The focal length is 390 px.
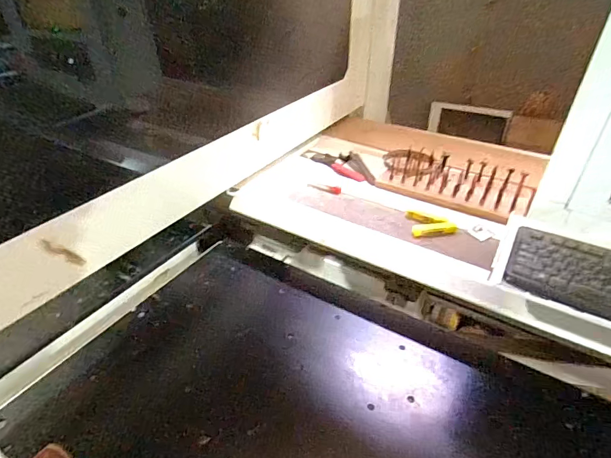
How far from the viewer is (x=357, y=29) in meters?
1.244

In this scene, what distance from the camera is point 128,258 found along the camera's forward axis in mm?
892

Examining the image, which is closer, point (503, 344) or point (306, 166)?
point (306, 166)

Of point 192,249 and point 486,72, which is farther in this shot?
point 486,72

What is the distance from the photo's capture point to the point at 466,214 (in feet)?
2.945

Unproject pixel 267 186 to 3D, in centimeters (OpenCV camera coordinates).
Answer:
(-9.7, -10.8, 98.3)

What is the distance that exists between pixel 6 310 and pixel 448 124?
7.927ft

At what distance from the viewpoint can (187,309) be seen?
32.80 inches

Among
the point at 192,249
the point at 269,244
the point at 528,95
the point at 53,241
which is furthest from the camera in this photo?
the point at 528,95

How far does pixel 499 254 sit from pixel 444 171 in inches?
16.27

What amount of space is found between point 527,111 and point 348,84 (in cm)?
131.8

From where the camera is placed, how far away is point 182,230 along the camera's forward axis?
1.001 meters

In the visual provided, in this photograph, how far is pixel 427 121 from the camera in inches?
99.01

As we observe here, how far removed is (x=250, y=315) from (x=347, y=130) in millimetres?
704

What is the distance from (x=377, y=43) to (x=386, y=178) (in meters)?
0.661

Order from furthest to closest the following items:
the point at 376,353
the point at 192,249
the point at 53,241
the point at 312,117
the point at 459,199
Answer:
the point at 312,117 → the point at 192,249 → the point at 459,199 → the point at 376,353 → the point at 53,241

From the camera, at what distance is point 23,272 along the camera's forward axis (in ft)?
1.926

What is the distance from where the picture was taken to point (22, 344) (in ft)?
2.453

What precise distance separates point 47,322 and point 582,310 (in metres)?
0.941

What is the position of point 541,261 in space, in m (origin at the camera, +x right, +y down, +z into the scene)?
(0.365, 0.050, 0.603)

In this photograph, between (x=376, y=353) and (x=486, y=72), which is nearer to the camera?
(x=376, y=353)

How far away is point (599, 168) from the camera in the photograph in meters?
0.670

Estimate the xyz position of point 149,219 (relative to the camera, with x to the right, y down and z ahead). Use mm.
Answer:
(-310, -18, 770)
